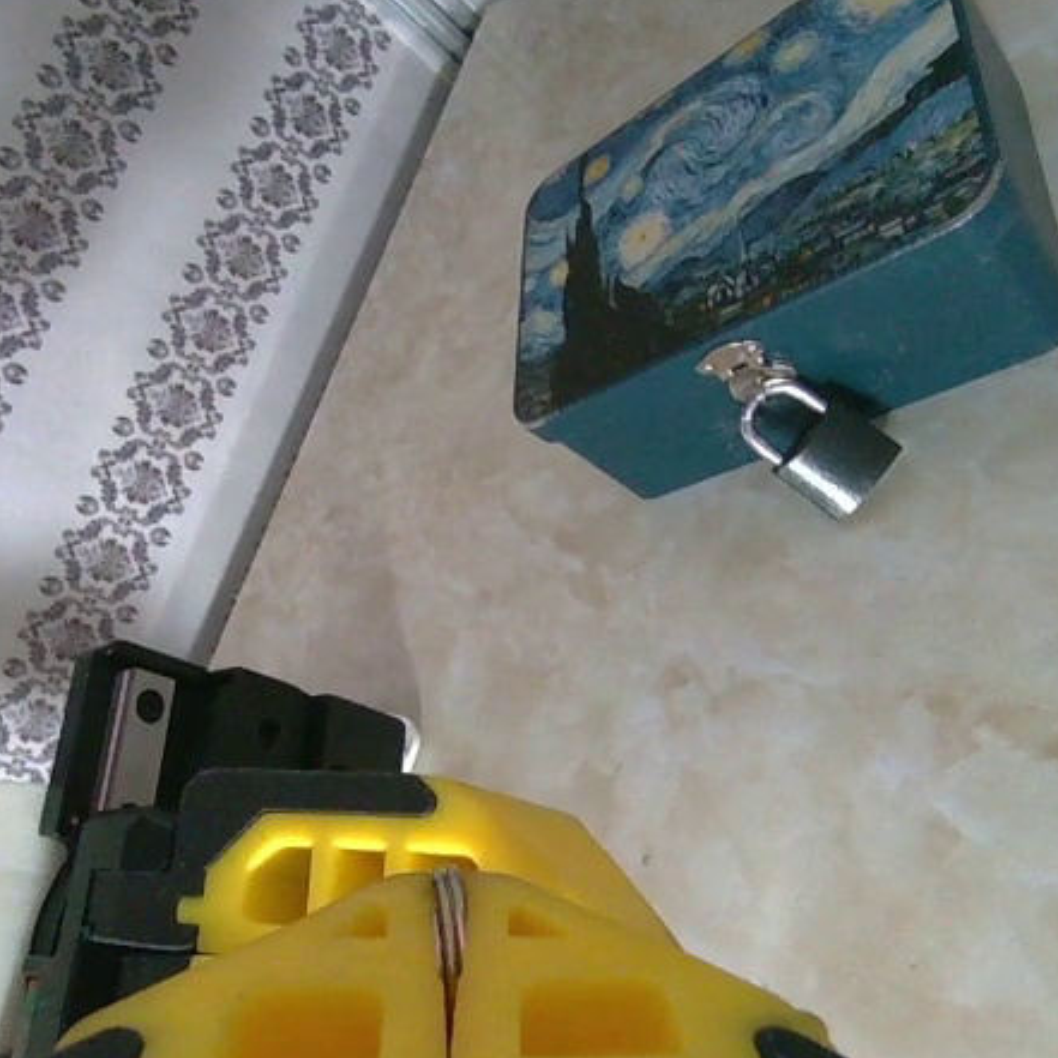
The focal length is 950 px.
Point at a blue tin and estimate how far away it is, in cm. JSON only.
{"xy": [831, 200], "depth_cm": 28.2}
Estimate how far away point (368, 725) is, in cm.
19.5
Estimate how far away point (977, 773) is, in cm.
26.5
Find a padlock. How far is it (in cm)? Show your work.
Position in the image: (836, 464)
Edge pixels: (752, 398), (873, 485)
Size in the image = √((873 − 752)² + (485 − 398)²) = 149 px
Real size ≈ 4.9 cm
Depth = focal length × real size / size in the image = 950 × 4.9 / 149 = 31.2 cm
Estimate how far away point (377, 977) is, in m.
0.07
